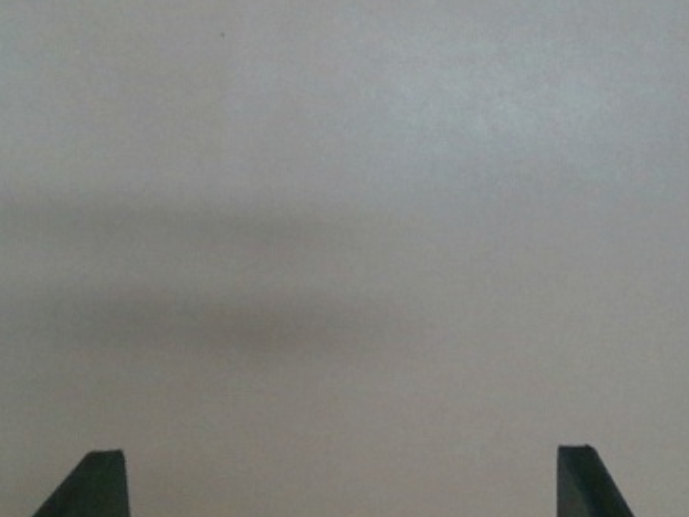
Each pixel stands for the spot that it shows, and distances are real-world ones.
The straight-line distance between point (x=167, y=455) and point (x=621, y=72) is 48.1 centimetres.
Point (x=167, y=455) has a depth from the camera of 62.0 centimetres.
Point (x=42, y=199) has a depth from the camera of 58.9 centimetres.
